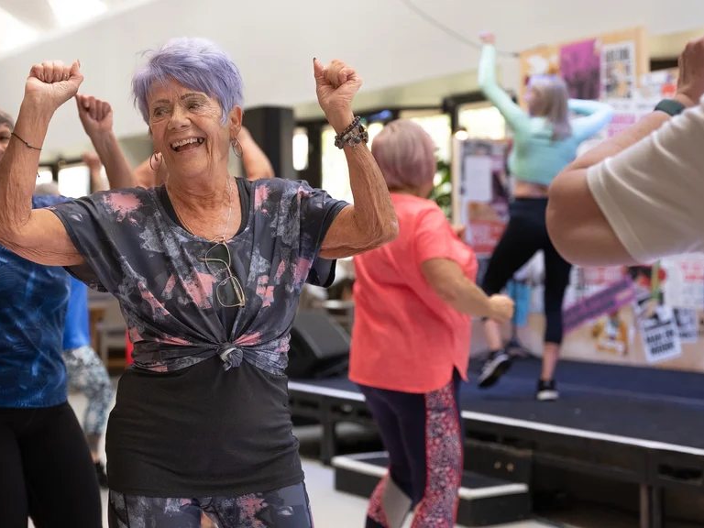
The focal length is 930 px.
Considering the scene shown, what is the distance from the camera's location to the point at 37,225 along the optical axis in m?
1.56

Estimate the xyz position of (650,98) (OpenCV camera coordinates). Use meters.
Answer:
(1.90, -1.05, 5.92)

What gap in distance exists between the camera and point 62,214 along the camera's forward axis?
1618 millimetres

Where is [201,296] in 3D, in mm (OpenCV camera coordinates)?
(-266, 57, 1645)

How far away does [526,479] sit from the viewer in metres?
4.17

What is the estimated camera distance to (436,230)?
274cm

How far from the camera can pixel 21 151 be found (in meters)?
1.55

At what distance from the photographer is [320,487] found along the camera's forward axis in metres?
4.86

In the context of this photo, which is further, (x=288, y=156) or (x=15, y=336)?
(x=288, y=156)

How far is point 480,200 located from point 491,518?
3477 millimetres

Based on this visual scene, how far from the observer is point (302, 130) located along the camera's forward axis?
1018 cm

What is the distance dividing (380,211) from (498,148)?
5.62 m

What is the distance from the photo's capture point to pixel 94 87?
9.44 m

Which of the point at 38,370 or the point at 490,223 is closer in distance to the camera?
the point at 38,370

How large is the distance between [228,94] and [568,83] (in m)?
4.96

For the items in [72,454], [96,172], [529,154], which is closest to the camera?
[72,454]

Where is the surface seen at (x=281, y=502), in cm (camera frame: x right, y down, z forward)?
(-12, 43, 166)

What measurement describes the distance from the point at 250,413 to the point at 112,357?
7.66m

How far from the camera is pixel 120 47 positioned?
9.56 meters

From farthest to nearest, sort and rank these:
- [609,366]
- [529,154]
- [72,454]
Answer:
[609,366] → [529,154] → [72,454]

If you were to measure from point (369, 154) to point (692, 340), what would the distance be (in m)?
4.67

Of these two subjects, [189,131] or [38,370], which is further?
[38,370]

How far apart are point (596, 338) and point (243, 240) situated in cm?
507
